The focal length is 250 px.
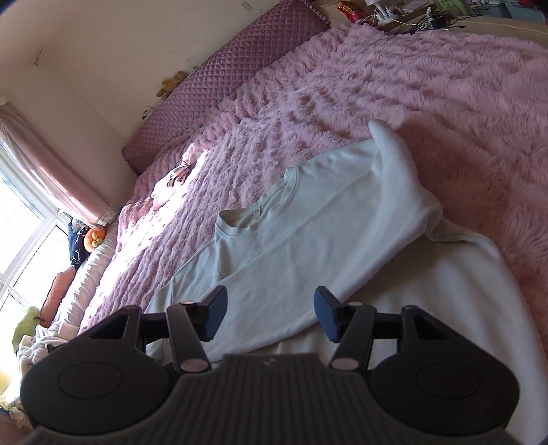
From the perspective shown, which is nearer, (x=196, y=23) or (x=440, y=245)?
(x=440, y=245)

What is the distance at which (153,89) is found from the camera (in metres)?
1.913

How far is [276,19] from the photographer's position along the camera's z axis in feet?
4.540

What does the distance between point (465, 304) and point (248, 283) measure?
0.876 ft

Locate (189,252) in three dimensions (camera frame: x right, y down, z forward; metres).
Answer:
(-0.189, 0.049, 0.579)

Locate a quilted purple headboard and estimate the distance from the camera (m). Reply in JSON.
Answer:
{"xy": [219, 85], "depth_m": 1.691}

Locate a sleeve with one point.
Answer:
(400, 164)

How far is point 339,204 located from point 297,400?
300 mm

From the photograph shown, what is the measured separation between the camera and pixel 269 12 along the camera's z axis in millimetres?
1393

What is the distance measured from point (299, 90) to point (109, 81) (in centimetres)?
200.0

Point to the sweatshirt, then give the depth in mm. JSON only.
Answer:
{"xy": [308, 233], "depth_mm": 331}

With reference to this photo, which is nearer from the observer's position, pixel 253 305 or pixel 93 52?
pixel 253 305

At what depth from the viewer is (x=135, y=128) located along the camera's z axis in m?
2.123

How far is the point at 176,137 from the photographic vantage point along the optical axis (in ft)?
6.265

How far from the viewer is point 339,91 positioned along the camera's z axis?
655 millimetres

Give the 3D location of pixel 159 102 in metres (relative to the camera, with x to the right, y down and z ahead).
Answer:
(-1.014, -1.177, 1.988)

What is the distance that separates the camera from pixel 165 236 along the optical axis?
0.852 metres

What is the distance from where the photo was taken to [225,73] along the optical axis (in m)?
1.640

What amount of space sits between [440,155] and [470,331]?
0.206 metres

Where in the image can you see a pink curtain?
(45, 164)

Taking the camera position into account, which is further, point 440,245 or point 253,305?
point 253,305
